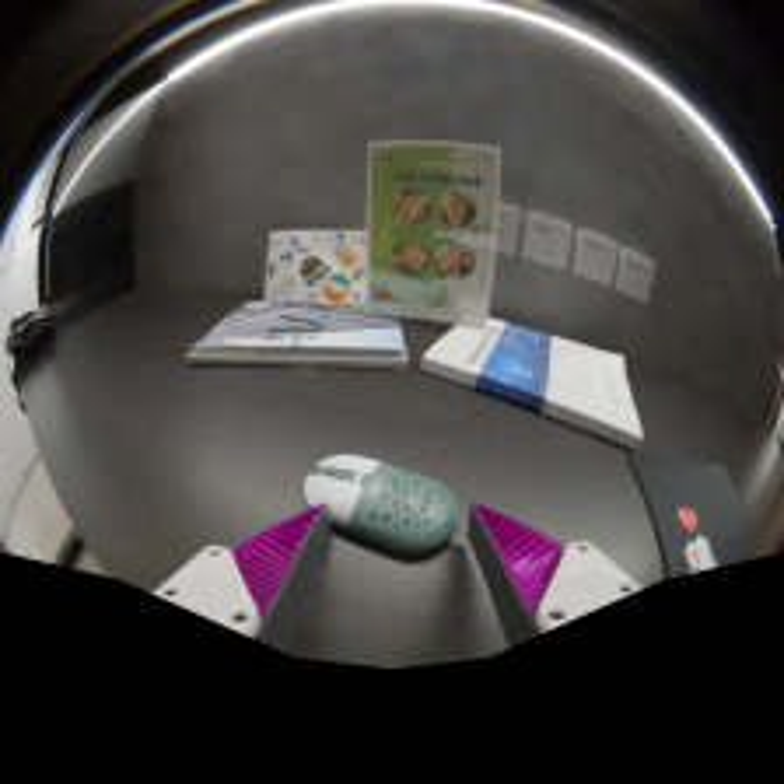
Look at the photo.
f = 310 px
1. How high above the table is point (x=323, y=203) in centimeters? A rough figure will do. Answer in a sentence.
Its height is 21 cm.
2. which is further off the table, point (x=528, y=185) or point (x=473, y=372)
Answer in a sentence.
Point (x=528, y=185) is higher.
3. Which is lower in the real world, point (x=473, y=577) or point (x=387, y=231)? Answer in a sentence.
Point (x=473, y=577) is lower.
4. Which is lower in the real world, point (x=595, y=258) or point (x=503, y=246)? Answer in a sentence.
Point (x=503, y=246) is lower.
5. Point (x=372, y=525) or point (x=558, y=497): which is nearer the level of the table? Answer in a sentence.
It's point (x=558, y=497).
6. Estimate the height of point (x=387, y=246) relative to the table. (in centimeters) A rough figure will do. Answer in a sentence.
Its height is 13 cm.
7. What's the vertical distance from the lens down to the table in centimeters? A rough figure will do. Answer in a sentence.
It's 18 cm up.
